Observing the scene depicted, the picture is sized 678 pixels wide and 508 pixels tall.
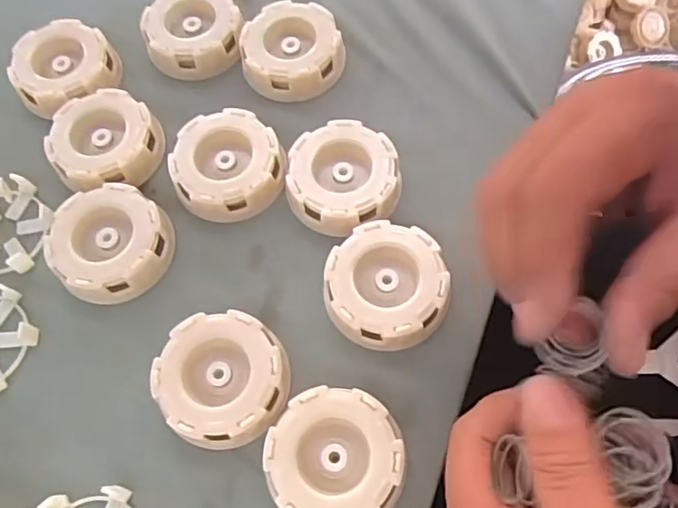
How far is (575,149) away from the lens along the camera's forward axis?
18.7cm

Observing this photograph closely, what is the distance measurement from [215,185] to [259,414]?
0.122 m

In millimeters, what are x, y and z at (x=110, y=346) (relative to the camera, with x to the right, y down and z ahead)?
(-117, 47, 301)

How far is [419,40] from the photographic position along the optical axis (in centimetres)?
36.6

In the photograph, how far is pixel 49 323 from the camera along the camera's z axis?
305 millimetres

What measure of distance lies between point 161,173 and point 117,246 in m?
0.051

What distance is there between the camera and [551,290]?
0.610 feet

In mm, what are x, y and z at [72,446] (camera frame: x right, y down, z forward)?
(-127, 91, 279)

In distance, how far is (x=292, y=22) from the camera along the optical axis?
357 mm

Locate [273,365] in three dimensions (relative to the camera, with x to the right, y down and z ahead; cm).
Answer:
(-3.0, 5.2, 27.2)

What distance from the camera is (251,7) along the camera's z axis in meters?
0.387

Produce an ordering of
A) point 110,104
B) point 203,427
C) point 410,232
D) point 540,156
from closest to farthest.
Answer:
point 540,156 < point 203,427 < point 410,232 < point 110,104

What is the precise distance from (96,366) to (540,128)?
23.6 cm

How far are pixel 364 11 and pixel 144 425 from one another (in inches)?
10.91

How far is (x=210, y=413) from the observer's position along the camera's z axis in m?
0.265

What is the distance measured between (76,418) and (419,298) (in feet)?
0.578

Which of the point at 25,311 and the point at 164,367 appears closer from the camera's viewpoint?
the point at 164,367

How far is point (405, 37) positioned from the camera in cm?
36.7

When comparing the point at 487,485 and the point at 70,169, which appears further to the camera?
the point at 70,169

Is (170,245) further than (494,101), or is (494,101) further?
(494,101)

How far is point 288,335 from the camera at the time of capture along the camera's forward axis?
29.7cm

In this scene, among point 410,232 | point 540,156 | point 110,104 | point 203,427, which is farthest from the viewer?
point 110,104

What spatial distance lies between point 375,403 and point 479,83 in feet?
0.660
